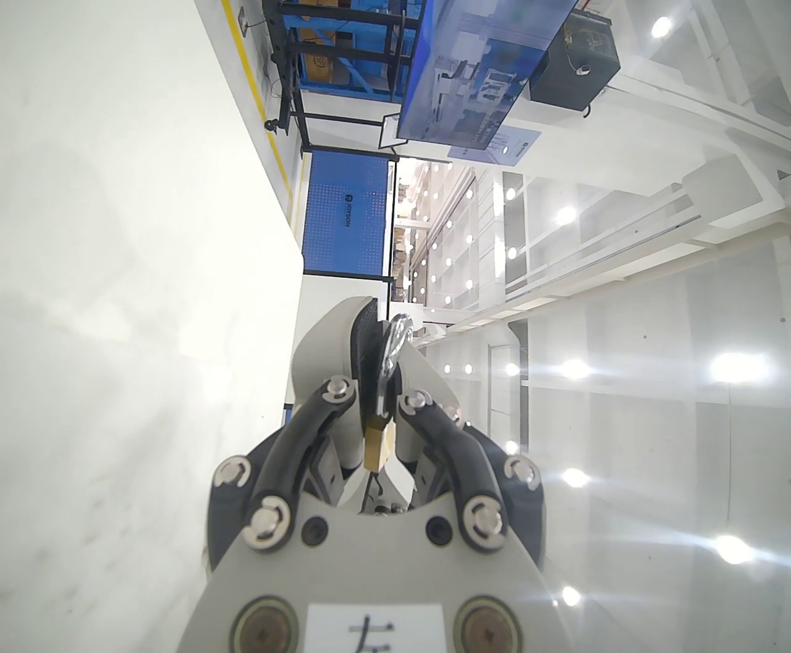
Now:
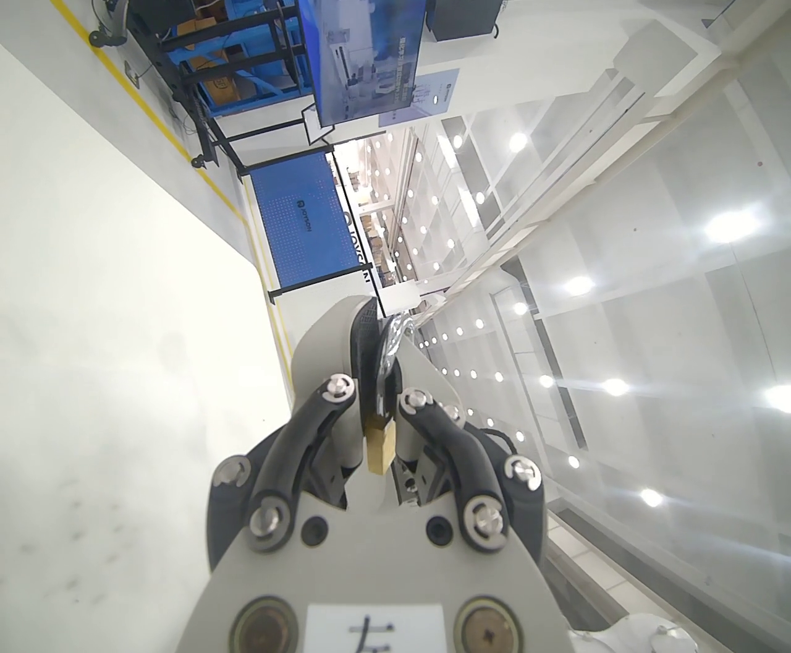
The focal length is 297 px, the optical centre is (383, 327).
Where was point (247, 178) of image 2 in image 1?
[308, 155]
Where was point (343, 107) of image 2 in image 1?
[424, 127]
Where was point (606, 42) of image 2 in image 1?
[682, 159]
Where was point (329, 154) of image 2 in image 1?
[391, 163]
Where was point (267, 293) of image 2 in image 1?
hidden
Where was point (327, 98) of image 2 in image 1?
[412, 114]
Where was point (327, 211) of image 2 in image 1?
[369, 214]
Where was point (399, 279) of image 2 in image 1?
[409, 299]
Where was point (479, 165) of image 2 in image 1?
[522, 223]
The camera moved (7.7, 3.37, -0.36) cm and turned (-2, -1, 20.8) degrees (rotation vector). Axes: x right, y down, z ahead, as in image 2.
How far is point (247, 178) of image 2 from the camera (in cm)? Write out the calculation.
Match in image 1: (308, 155)
Lens distortion: small
With the camera's turn undone = (308, 155) rotated by (2, 1, -20.8) degrees = (253, 180)
Disparity in x = 253 − 247 = 6 px, too small to triangulate
Estimated depth ≈ 330.7 cm
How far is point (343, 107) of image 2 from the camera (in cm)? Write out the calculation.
Match in image 1: (424, 127)
Lens distortion: small
With the camera's turn undone = (424, 127) rotated by (2, 1, -20.8) degrees = (353, 109)
Disparity in x = 353 − 343 = 10 px
Pixels from centre = 353 − 383 = -30 px
Depth = (focal length × move right − pixels from centre × move ahead) / disparity = (297 × 7.7 − (-30) × (-0.36)) / 10 = (2286.9 − 10.8) / 10 = 2276.1 / 10 = 227.6 cm
